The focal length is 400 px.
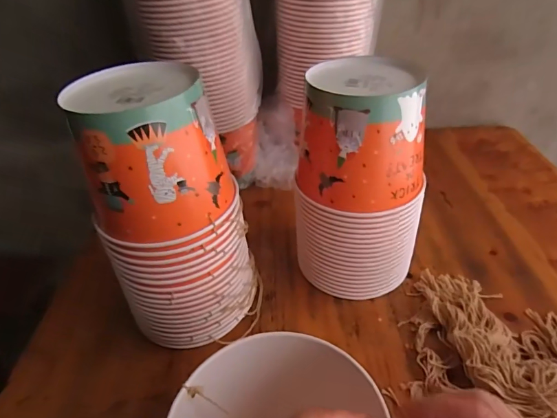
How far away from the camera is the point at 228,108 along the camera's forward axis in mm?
638

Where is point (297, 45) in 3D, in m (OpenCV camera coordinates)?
(0.031, -0.271, 0.659)

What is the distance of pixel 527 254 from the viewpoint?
580mm

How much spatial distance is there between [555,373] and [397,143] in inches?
10.90

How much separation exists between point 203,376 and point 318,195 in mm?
235

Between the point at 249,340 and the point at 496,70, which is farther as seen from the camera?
the point at 496,70

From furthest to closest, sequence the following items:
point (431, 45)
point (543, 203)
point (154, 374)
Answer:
point (431, 45), point (543, 203), point (154, 374)

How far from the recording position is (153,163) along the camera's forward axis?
355 millimetres

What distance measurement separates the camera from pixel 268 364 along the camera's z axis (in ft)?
1.169

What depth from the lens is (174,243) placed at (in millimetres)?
403

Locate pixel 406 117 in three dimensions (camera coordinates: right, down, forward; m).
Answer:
(0.131, -0.093, 0.408)

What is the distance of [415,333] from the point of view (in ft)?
1.607

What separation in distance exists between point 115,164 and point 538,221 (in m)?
0.632

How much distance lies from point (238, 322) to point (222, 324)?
0.030 m

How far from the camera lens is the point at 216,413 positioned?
33.1 cm

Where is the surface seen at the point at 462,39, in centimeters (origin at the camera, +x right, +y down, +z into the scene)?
(37.0, -34.1, 80.4)

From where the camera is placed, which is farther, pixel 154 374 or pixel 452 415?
pixel 154 374

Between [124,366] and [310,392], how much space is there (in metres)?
0.240

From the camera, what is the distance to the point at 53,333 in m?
0.499

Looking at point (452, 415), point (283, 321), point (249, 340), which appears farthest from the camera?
point (283, 321)

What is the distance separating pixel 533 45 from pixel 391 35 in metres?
0.285

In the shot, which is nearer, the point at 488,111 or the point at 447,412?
the point at 447,412

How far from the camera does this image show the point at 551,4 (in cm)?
76.1
